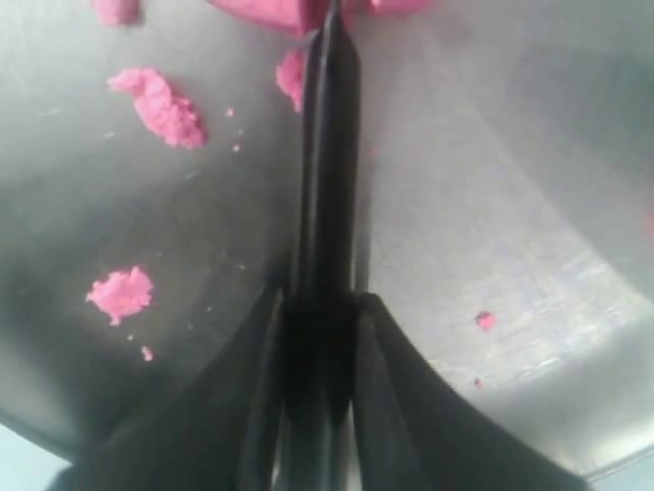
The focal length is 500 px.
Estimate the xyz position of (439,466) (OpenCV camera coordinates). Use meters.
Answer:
(0.015, 0.031, 0.065)

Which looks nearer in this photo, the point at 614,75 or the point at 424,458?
the point at 424,458

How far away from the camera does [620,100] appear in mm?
112

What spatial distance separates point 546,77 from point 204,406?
0.310 ft

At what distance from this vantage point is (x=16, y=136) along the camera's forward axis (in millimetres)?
106

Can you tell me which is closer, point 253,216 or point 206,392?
point 206,392

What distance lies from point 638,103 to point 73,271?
13.2 cm

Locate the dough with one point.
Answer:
(261,9)

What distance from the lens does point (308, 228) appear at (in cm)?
10.7

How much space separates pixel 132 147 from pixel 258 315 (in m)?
0.045

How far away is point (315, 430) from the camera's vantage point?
0.108 meters

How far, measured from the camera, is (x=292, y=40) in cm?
9.9

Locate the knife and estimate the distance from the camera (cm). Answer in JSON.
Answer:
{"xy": [327, 153], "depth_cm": 10.4}

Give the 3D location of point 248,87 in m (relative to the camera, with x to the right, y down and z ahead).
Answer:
(-0.016, -0.028, 0.105)

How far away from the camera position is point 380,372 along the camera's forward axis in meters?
0.099

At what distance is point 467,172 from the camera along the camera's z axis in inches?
4.51

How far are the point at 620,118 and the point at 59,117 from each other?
0.121 metres

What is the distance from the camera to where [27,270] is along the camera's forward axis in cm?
11.4
